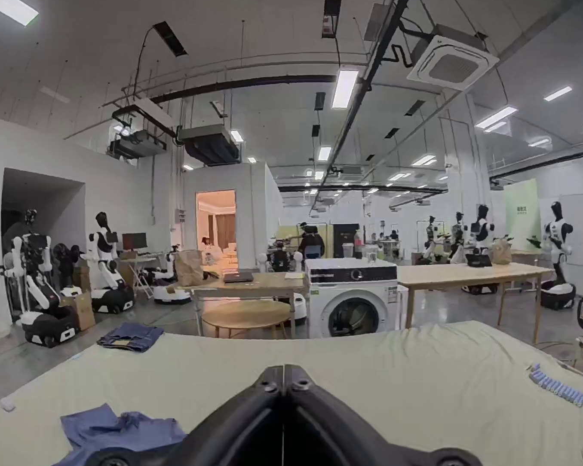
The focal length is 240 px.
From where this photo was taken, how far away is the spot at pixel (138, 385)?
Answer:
Approx. 583 millimetres
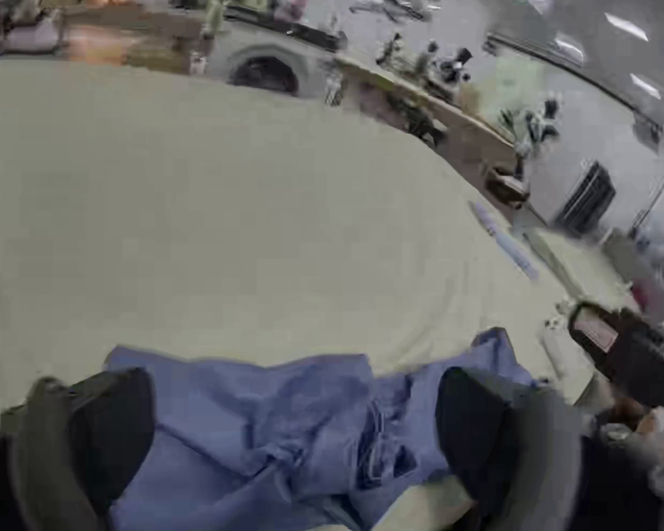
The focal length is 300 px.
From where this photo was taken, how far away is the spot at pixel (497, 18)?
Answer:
Approx. 4503 millimetres
